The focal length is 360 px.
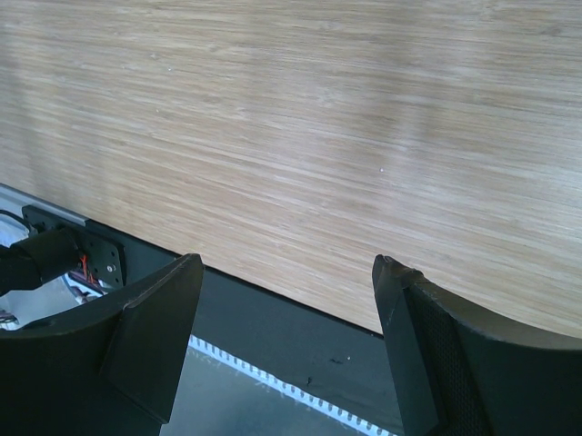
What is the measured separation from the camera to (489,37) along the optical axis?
0.20 meters

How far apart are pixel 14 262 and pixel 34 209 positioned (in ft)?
0.43

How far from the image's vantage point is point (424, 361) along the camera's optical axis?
0.09 metres

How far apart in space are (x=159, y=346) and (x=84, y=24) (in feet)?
1.20

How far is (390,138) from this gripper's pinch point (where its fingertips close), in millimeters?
145

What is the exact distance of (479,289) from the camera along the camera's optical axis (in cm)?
26.1

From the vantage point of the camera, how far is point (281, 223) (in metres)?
0.32

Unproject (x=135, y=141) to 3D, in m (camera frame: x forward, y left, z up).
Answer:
(0.368, 0.163, 0.080)

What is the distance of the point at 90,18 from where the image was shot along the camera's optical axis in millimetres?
335

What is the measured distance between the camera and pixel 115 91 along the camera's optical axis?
1.162ft

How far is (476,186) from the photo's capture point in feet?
0.78

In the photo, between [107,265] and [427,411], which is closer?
[427,411]

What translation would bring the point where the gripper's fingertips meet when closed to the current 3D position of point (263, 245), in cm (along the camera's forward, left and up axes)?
(19.2, 2.5, -0.9)

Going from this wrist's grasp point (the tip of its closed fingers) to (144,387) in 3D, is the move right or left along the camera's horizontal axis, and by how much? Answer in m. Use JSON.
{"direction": "left", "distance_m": 0.036}

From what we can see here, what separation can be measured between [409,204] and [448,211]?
2.7cm

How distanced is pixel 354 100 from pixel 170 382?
0.21 m

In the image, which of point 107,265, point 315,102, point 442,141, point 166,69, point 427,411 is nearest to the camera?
point 427,411

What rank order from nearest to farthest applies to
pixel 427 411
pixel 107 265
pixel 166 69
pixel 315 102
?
pixel 427 411, pixel 315 102, pixel 166 69, pixel 107 265

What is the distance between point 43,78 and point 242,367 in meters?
0.40

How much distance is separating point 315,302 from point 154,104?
0.800 ft

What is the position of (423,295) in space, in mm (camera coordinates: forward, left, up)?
(96, -35, -21)

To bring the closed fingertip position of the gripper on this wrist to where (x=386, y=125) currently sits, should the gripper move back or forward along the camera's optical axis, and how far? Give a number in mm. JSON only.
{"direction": "forward", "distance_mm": 100}

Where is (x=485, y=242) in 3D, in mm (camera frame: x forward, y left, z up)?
(248, -135, -18)

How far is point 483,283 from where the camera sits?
0.26 metres

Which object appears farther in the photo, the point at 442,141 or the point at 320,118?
the point at 320,118

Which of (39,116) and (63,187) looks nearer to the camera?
(39,116)

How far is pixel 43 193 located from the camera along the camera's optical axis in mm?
486
